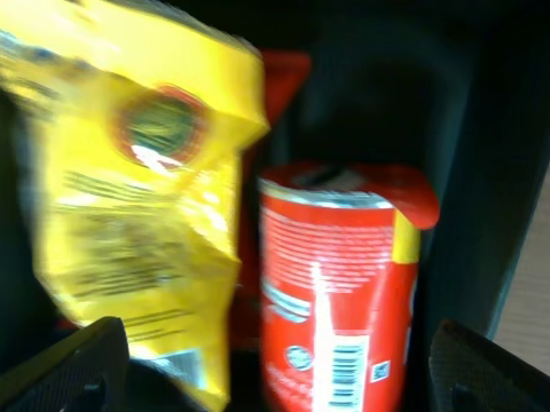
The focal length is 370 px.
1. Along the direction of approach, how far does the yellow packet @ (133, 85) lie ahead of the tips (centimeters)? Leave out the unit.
4.0
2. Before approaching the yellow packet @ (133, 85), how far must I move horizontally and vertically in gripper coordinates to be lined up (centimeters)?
left: 4.0 and up: 5.7
